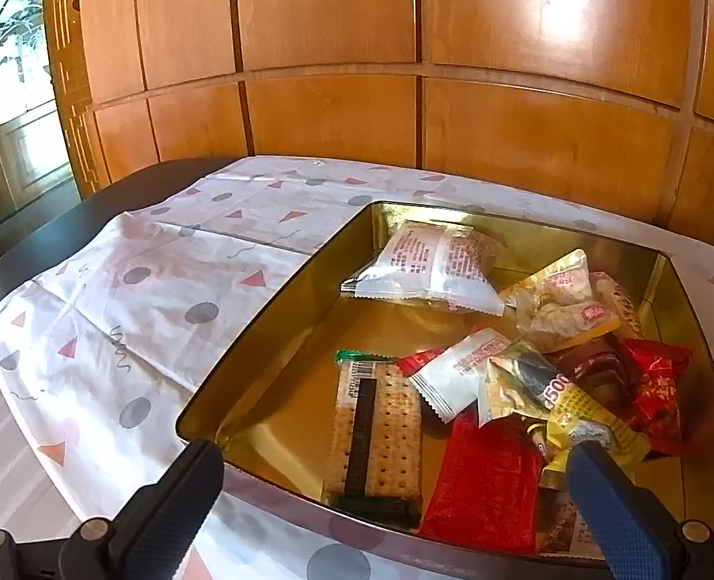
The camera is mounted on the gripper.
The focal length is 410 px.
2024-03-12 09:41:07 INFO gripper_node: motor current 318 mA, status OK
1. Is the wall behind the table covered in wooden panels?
Yes, it is.
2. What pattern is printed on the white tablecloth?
Grey ovals, reddish triangles and squiggles
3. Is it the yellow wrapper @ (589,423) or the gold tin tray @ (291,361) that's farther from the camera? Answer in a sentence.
The gold tin tray, it's more distant.
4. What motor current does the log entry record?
318 mA
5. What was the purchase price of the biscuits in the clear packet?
The photo cannot show what the biscuits cost.
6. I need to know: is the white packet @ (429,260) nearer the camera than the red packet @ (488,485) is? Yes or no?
no
